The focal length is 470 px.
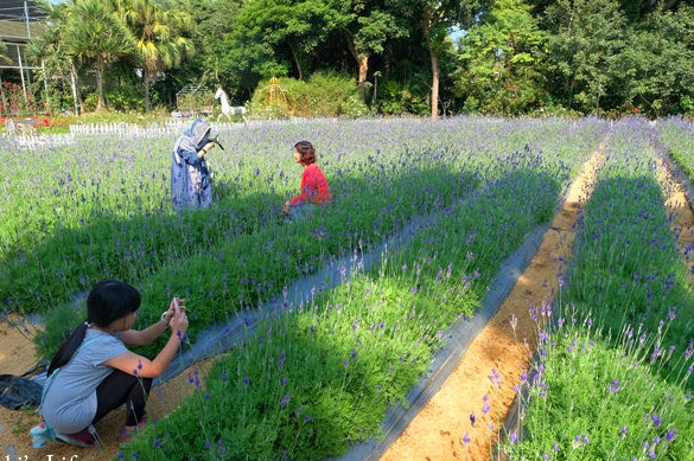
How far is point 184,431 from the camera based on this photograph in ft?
6.69

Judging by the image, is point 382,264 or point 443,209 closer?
point 382,264

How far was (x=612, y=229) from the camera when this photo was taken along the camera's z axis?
455 centimetres

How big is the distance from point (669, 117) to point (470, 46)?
31.9ft

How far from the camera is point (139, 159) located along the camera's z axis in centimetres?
870

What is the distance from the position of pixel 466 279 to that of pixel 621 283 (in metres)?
1.17

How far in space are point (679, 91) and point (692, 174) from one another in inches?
632

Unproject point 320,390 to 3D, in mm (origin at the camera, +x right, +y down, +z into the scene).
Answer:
(-130, 814, 2368)

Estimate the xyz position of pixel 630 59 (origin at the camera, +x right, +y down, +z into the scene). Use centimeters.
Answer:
(1231, -741, 1982)

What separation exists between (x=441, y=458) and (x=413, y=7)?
2458 centimetres

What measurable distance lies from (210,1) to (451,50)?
23.5 meters

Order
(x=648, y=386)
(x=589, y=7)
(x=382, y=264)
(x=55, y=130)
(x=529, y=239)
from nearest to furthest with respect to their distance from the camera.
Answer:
1. (x=648, y=386)
2. (x=382, y=264)
3. (x=529, y=239)
4. (x=55, y=130)
5. (x=589, y=7)

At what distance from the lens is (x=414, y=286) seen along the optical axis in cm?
336

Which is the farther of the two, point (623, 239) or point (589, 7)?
point (589, 7)

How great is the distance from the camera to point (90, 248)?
14.2ft

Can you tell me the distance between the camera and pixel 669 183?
6.92 meters

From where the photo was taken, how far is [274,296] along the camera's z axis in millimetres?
3868

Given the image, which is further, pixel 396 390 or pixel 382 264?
pixel 382 264

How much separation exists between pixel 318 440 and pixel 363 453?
30 cm

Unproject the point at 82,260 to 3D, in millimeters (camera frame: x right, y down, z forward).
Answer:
(-2285, 259, 4158)

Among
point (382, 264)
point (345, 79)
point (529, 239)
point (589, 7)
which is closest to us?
point (382, 264)

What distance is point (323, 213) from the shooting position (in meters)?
5.14

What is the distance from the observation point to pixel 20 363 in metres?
3.37
